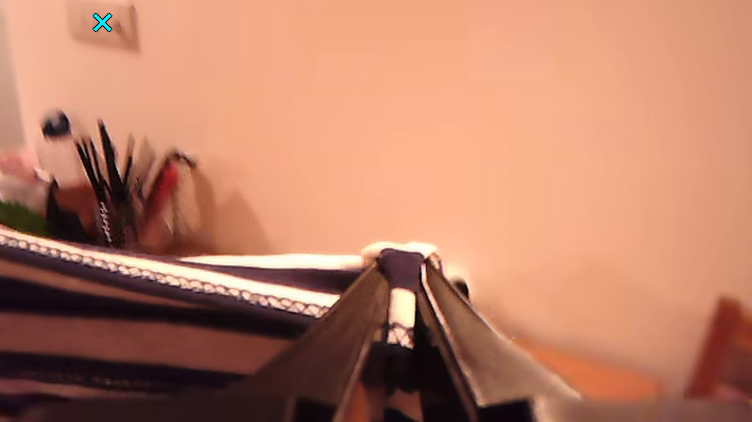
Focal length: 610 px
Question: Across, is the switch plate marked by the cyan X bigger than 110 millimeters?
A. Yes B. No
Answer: B. No

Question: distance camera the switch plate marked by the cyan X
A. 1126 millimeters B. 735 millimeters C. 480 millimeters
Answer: A. 1126 millimeters

